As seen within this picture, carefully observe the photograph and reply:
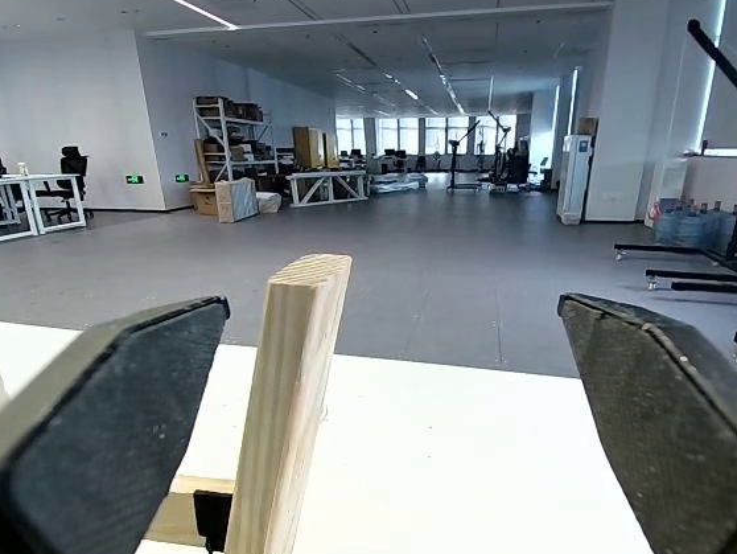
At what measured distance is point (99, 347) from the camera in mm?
64

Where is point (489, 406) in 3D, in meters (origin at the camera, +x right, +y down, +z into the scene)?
(0.132, 0.141, 0.430)

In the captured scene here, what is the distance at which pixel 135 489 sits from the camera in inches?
2.58

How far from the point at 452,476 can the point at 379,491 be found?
65 millimetres

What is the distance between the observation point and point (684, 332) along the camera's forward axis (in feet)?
0.210

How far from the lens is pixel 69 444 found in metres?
0.054

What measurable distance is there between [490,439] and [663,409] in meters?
0.357

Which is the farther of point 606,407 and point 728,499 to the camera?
point 606,407

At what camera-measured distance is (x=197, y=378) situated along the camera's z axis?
0.086m

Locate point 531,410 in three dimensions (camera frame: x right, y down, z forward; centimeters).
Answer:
(17.5, 14.3, 42.1)

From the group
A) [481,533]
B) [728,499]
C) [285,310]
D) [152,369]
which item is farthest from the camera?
[481,533]

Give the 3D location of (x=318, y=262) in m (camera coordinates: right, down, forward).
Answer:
(-0.018, -0.005, 0.152)

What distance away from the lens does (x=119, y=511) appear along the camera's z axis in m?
0.062

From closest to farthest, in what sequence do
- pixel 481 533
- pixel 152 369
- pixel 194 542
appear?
pixel 152 369 < pixel 194 542 < pixel 481 533

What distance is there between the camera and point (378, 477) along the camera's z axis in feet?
1.133

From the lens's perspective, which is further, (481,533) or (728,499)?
(481,533)

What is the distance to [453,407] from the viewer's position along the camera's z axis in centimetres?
43.0

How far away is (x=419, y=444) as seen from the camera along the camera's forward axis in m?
0.380

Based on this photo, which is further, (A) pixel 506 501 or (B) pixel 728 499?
(A) pixel 506 501

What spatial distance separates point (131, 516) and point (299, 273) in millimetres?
84

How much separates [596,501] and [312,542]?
0.223 metres

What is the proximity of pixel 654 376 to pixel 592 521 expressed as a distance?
30.9 centimetres

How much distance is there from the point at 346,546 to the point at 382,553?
0.026 meters
